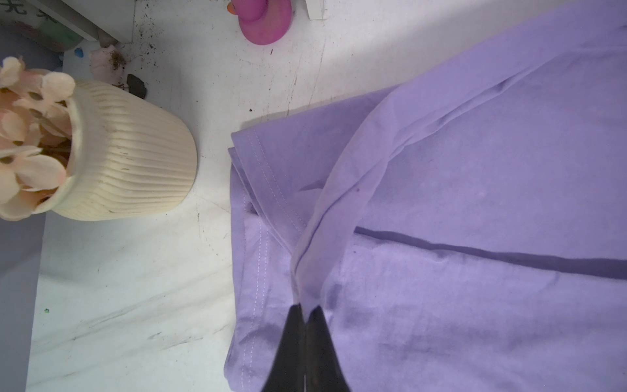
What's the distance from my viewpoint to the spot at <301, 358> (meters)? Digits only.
0.067
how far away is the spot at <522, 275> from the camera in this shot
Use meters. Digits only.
0.148
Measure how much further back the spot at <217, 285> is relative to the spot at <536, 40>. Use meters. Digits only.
0.058
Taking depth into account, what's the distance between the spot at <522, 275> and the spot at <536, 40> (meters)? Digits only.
0.148
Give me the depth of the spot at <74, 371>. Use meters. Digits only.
0.233
